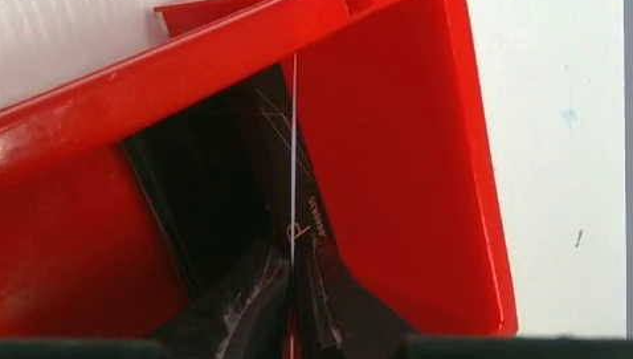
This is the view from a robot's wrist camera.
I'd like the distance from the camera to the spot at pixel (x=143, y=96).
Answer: The spot at pixel (x=143, y=96) appears at a camera distance of 88 millimetres.
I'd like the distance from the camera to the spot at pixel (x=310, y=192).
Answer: The spot at pixel (x=310, y=192) appears at a camera distance of 185 millimetres.
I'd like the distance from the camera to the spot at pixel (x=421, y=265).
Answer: The spot at pixel (x=421, y=265) appears at a camera distance of 176 millimetres.
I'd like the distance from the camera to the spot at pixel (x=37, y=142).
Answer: The spot at pixel (x=37, y=142) appears at a camera distance of 78 millimetres.
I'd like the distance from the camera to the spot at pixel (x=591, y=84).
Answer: The spot at pixel (x=591, y=84) appears at a camera distance of 354 millimetres.
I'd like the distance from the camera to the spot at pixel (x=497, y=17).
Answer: The spot at pixel (x=497, y=17) appears at a camera distance of 279 millimetres.
